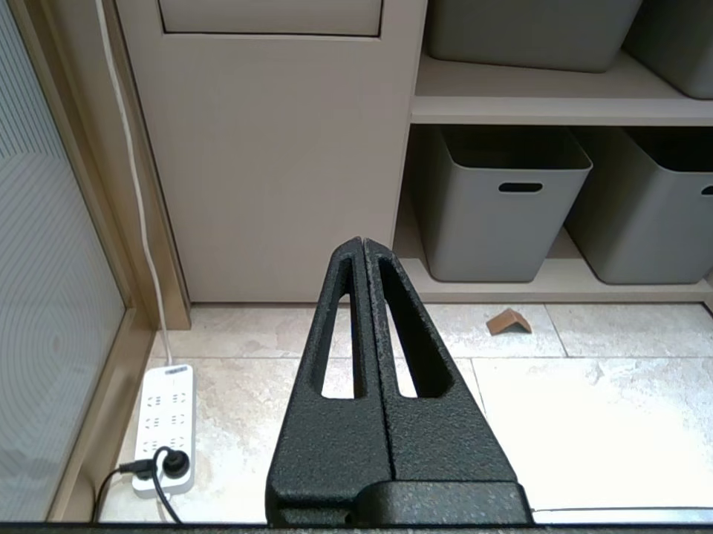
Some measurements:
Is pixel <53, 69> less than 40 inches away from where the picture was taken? Yep.
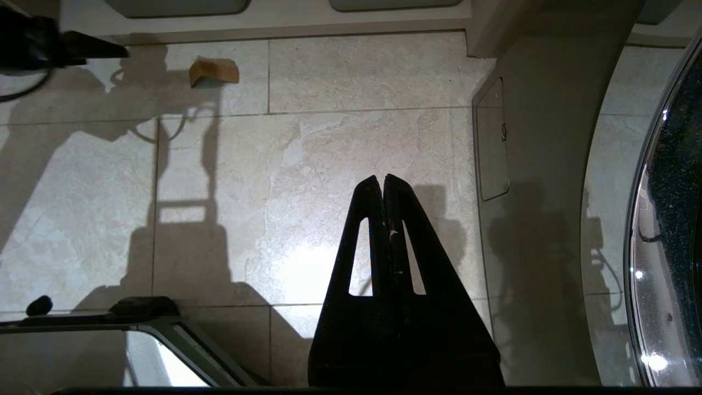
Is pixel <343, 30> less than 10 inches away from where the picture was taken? Nope.
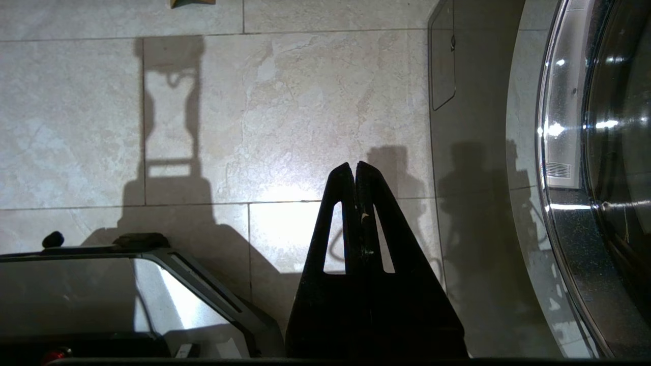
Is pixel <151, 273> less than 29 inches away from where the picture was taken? Yep.
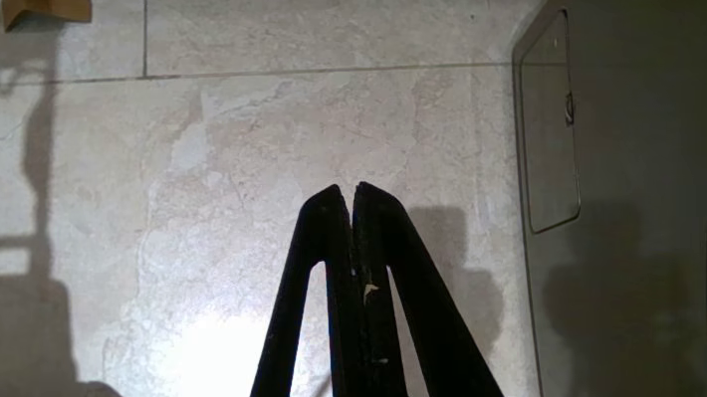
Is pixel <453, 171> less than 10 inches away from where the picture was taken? Nope.
